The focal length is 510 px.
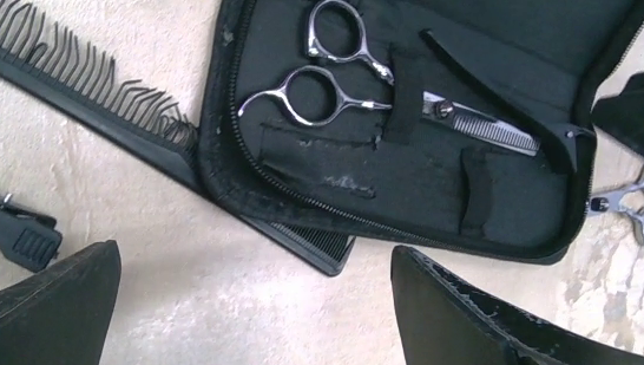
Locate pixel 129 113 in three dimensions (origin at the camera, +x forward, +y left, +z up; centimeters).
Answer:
(17.1, 6.7, 2.4)

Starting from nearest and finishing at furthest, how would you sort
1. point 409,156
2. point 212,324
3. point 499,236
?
point 212,324 < point 409,156 < point 499,236

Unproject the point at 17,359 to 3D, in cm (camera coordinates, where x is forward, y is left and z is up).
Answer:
(8.5, 5.4, -3.1)

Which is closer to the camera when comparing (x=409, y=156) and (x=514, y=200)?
(x=409, y=156)

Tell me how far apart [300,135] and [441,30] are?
90 mm

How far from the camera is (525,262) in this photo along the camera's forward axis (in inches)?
10.44

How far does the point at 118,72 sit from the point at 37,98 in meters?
0.028

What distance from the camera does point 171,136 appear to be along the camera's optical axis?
179 mm

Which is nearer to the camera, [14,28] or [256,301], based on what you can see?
[14,28]

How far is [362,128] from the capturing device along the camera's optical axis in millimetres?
215

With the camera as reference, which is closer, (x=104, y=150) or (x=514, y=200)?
(x=104, y=150)

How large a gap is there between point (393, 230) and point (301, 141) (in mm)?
57

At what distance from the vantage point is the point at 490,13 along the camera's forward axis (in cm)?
24.9

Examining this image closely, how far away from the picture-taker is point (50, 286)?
10.1 cm

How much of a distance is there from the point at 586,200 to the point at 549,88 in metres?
0.064

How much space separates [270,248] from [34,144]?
95 mm

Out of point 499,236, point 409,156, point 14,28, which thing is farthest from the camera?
point 499,236

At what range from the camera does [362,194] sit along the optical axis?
0.700ft

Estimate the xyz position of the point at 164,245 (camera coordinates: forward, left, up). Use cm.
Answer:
(18.1, 5.8, -2.3)

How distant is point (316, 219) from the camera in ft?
0.655

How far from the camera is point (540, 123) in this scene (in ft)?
0.866

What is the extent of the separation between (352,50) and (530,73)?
4.37 inches

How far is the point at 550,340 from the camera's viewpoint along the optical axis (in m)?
0.084
